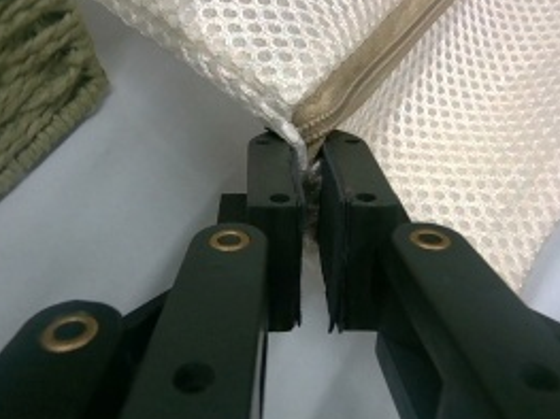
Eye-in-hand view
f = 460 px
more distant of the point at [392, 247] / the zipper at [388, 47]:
the zipper at [388, 47]
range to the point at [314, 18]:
11.2 cm
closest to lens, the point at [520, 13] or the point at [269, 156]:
the point at [269, 156]
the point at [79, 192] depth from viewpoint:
12.9 cm
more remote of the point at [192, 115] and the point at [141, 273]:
the point at [192, 115]
